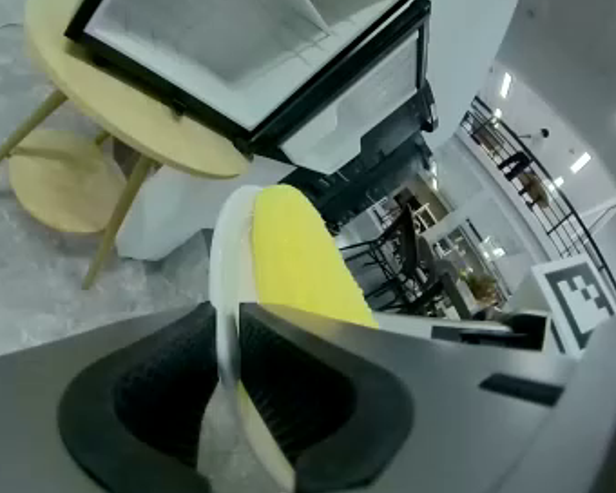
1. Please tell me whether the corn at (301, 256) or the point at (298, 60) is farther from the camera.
The point at (298, 60).
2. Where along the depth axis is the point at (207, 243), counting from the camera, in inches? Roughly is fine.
39 inches.
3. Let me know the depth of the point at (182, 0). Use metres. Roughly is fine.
0.37 metres.
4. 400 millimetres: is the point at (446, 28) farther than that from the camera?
Yes.
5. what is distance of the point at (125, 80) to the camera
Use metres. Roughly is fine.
0.31 metres.
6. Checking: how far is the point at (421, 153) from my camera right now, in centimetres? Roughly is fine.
195 centimetres.
